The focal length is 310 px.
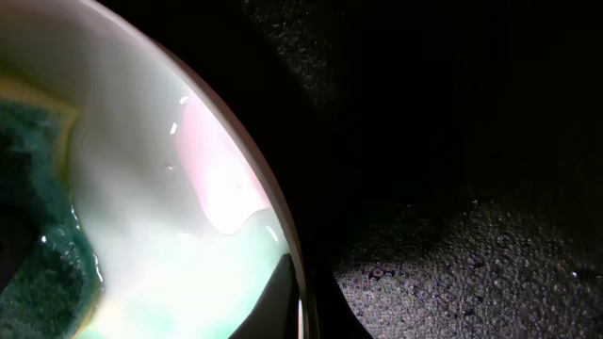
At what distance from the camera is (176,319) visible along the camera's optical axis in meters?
0.124

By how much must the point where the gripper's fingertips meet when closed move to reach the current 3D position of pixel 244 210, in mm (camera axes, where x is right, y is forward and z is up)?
(-17, 5, 21)

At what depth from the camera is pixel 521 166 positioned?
0.242 ft

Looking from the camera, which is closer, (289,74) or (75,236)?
(289,74)

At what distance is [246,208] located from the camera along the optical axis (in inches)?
3.89

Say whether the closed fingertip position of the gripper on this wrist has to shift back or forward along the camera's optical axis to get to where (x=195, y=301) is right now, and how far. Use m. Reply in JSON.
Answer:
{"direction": "forward", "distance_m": 0.024}

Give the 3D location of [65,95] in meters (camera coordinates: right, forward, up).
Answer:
(-0.082, 0.106, 0.025)

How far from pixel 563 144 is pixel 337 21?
2.36 inches

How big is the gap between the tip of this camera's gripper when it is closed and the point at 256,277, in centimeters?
1.8

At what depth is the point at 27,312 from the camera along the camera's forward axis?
0.374ft

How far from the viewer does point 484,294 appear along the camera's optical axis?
88 millimetres

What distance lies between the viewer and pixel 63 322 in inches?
4.79

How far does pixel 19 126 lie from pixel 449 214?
0.481ft

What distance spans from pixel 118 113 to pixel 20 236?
6.3 centimetres

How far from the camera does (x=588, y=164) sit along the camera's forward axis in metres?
0.069

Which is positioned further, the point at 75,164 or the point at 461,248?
the point at 75,164

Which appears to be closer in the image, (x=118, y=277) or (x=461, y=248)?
(x=461, y=248)

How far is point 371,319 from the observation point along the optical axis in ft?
0.337

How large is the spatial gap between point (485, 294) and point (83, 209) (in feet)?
0.473

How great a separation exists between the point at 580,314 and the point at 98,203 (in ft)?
0.522

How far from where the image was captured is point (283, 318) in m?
0.060

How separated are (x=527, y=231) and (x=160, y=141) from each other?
0.362 feet

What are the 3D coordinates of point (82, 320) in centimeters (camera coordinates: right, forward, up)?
(-9.1, 12.8, -6.4)

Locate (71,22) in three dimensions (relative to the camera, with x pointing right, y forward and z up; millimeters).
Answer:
(-70, 92, 45)

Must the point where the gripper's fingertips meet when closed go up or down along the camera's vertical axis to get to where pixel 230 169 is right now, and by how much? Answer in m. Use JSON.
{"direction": "up", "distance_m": 0.034}
